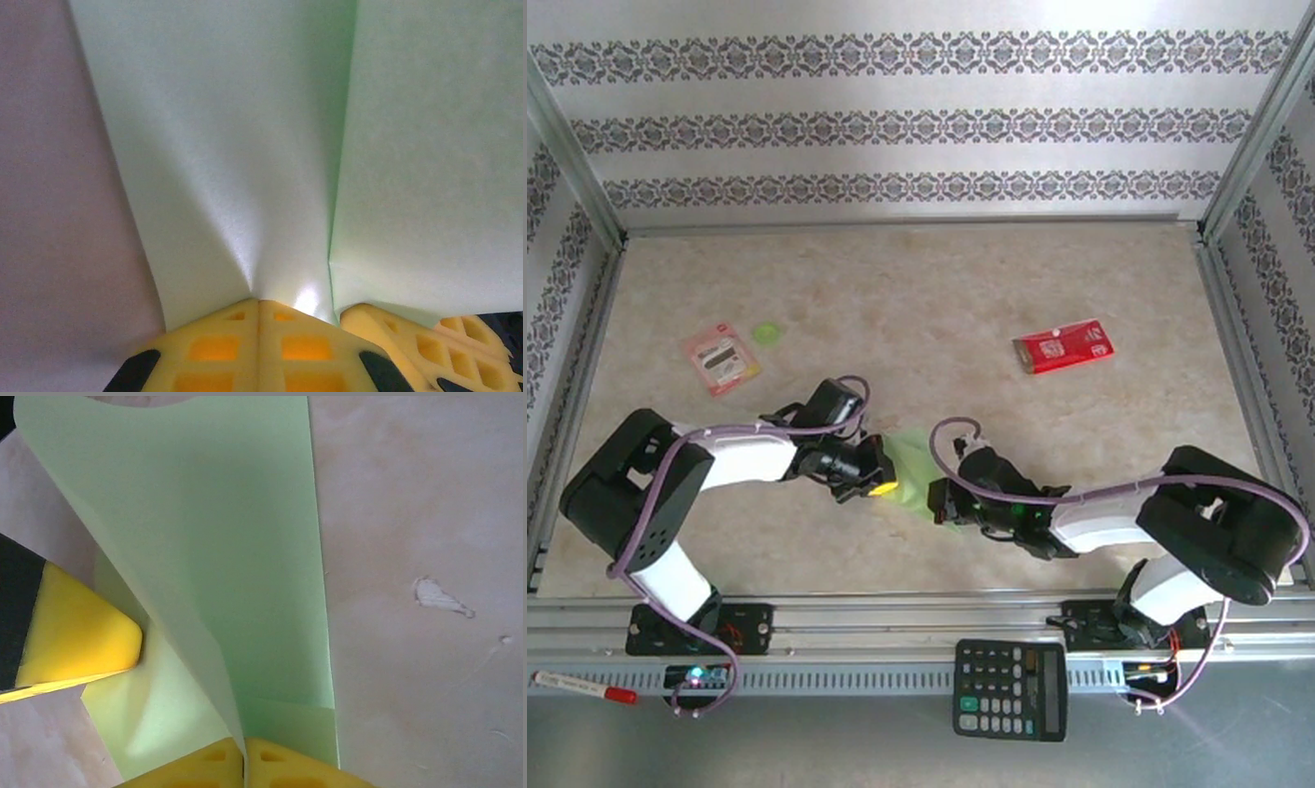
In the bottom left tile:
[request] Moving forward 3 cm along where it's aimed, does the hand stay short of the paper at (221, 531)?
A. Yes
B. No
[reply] A. Yes
